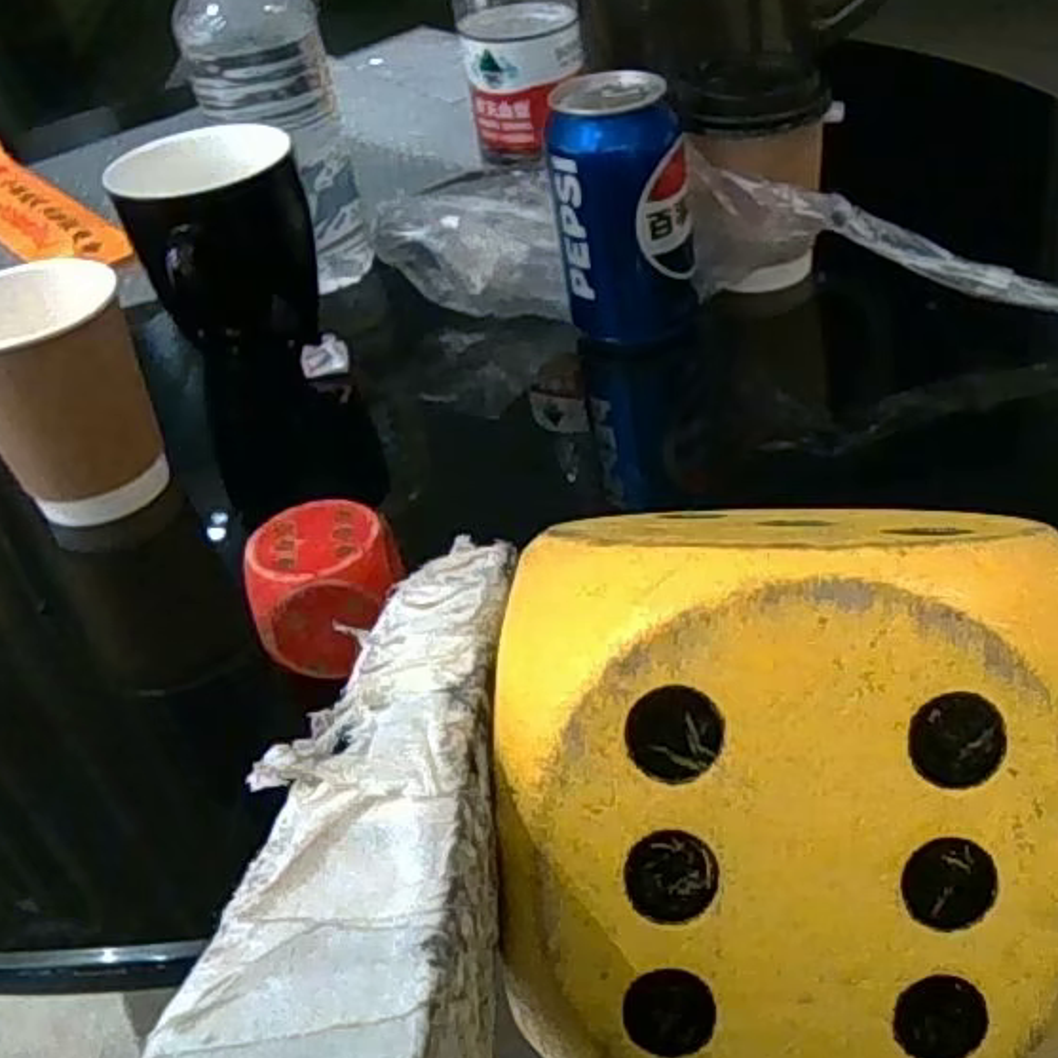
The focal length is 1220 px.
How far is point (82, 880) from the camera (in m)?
0.396
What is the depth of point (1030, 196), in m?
0.704
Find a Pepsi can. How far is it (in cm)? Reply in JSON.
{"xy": [623, 204], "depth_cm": 57.0}
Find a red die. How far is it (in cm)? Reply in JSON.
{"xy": [321, 584], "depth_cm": 42.6}
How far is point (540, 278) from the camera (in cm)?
64.1
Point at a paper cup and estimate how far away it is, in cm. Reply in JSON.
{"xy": [46, 394], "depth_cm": 50.1}
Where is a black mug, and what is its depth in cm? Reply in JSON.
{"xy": [217, 232], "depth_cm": 57.7}
